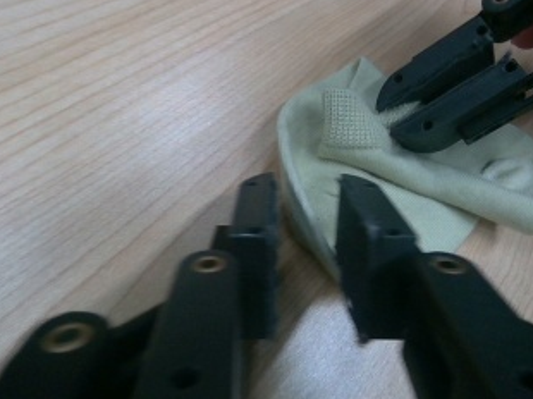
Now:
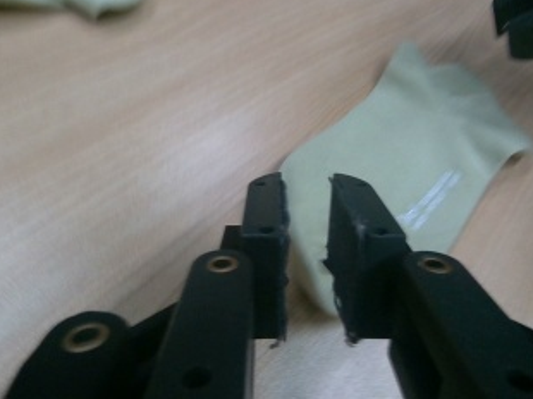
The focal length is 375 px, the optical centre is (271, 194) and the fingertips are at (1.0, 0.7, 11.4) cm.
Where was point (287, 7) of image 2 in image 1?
out of view
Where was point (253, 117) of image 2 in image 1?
[231, 58]
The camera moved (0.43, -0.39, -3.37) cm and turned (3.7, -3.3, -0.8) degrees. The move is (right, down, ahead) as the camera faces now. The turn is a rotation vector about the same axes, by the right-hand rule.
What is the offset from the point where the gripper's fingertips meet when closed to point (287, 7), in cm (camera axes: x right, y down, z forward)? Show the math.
Same point in image 1: out of view, so can't triangulate
Depth ≈ 23.2 cm
Right of the camera = (x − centre x) × depth / focal length = (287 − 271) × 23.2 / 375 = 1.0 cm
Down from the camera = (y − centre y) × depth / focal length = (7 − 194) × 23.2 / 375 = -11.6 cm
From the fingertips = (right, down, depth) − fingertips = (1.0, -11.6, 23.2) − (1.0, 0.7, 11.4) = (0.0, -12.3, 11.8) cm
Between the fingers? no
